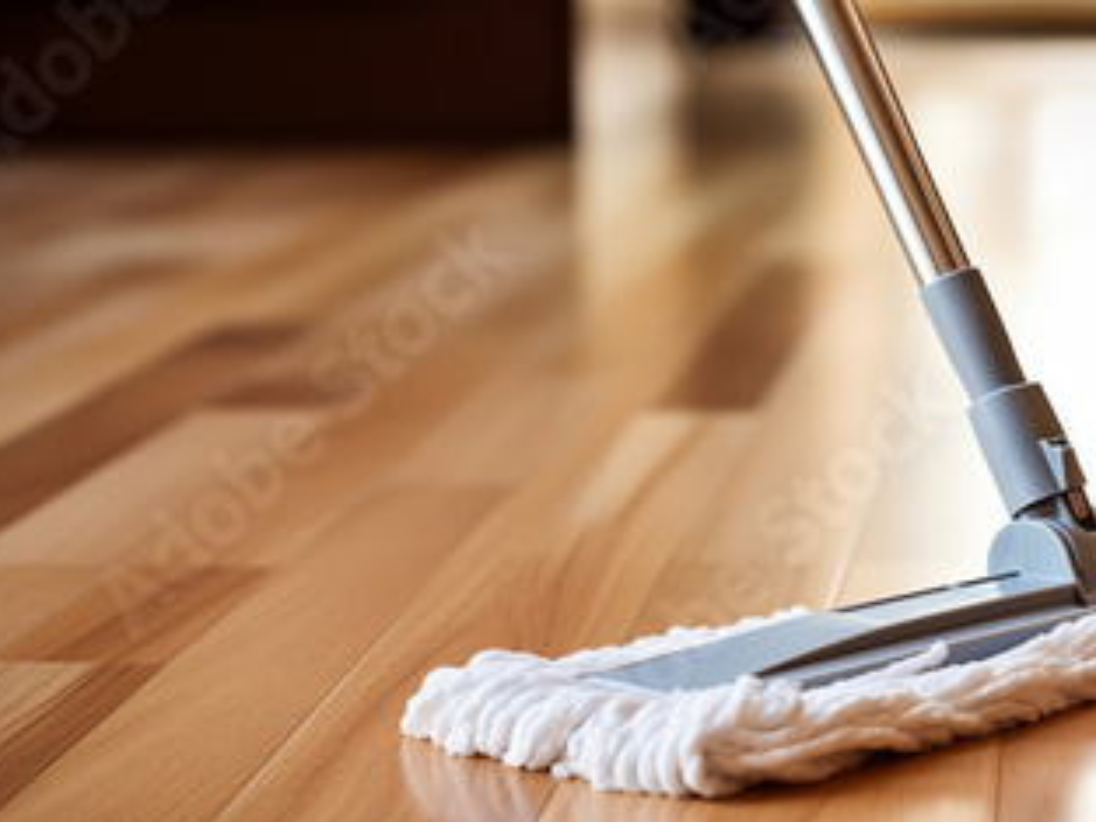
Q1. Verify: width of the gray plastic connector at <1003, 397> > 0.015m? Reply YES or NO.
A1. YES.

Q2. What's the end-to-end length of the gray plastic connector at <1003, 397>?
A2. 0.09m.

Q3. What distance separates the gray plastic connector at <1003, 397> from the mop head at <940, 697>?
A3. 0.14m.

